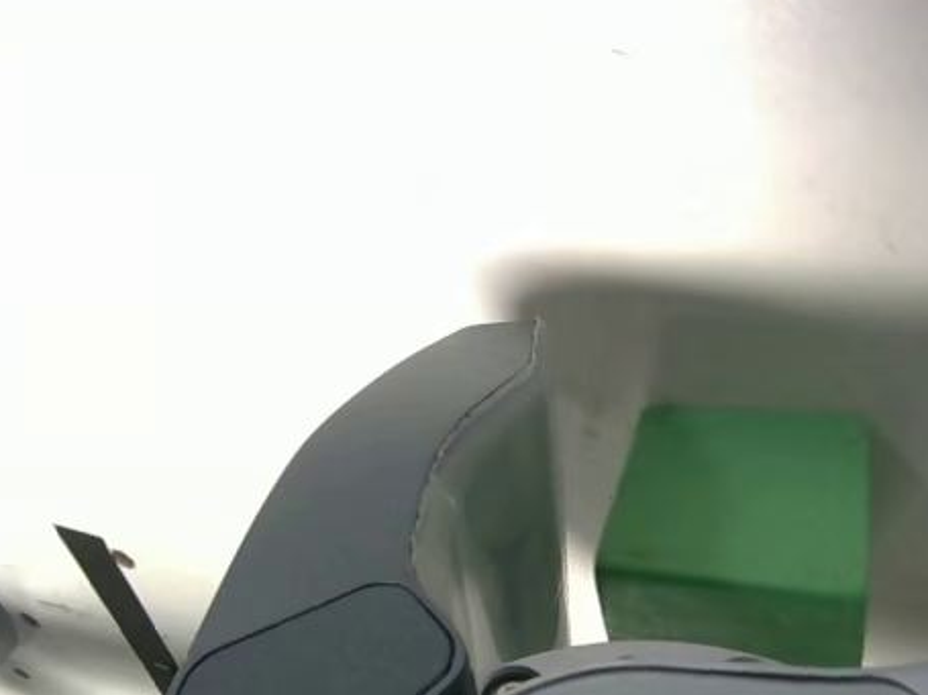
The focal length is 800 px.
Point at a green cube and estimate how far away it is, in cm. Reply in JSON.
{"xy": [735, 543], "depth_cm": 12.1}
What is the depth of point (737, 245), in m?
0.126
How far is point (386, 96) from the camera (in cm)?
12.8
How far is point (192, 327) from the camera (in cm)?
17.8
